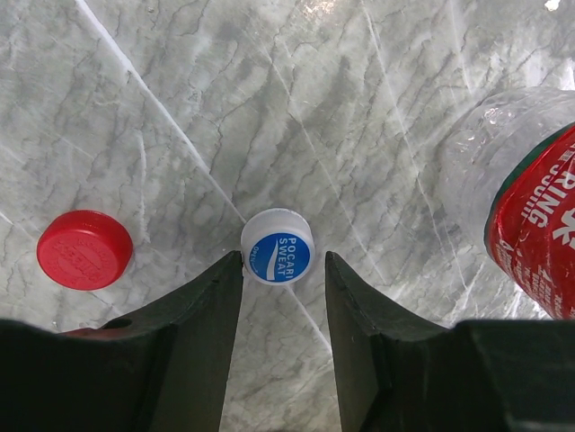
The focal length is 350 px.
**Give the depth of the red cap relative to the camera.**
Looking through the camera, the red cap is about 13.2 cm away.

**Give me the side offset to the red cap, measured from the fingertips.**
Relative to the jaws, the side-to-side position of the red cap is 7.3 cm left.

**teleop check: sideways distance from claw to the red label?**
Relative to the jaws, the side-to-side position of the red label is 6.8 cm right.

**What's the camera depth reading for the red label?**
The estimated depth of the red label from the camera is 9.3 cm.

